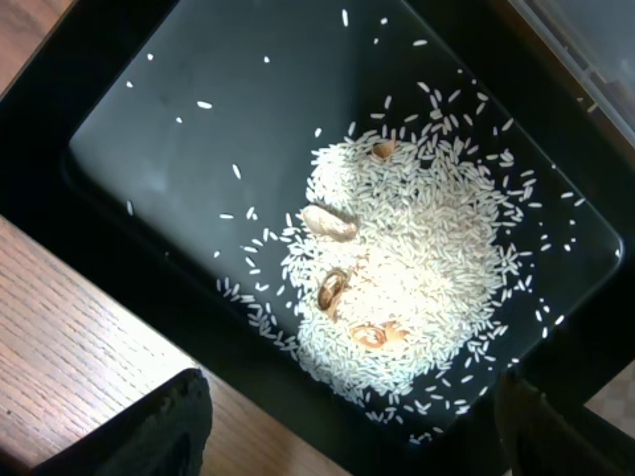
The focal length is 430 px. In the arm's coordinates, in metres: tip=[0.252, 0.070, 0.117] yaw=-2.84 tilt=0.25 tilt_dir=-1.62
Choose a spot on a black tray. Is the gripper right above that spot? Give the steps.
Black tray: at (60, 176)
Where the gripper would land: (326, 252)
Gap right in the image ≈ -0.125 m
Gap up in the image ≈ 0.037 m
Image right, in the arm's axes = (cos(yaw), sin(yaw)) = (cos(-2.84), sin(-2.84)) = (-0.955, -0.297)
Image up, in the arm's axes = (-sin(yaw), cos(yaw)) = (0.297, -0.955)
Move = gap right · image right + gap up · image up = -0.125 · (-0.955, -0.297) + 0.037 · (0.297, -0.955) = (0.130, 0.002) m
Goal = tip + move = (0.252, 0.070) + (0.130, 0.002) = (0.382, 0.072) m
Distance to move = √(0.130² + 0.002²) = 0.130 m
Lined up (within 0.02 m)? 0.130 ≥ 0.02, so no
